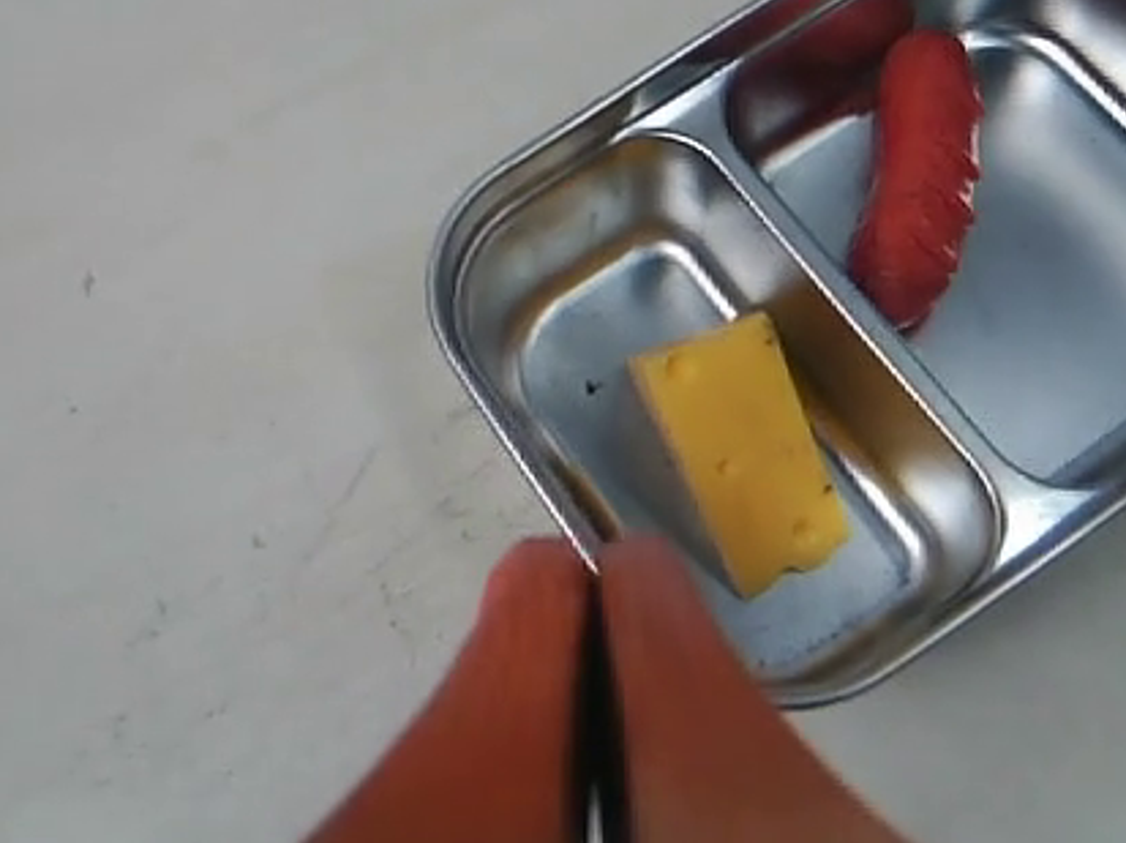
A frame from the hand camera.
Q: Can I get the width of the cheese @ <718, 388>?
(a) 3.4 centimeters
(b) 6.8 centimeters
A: a
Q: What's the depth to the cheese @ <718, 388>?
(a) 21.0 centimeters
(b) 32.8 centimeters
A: b
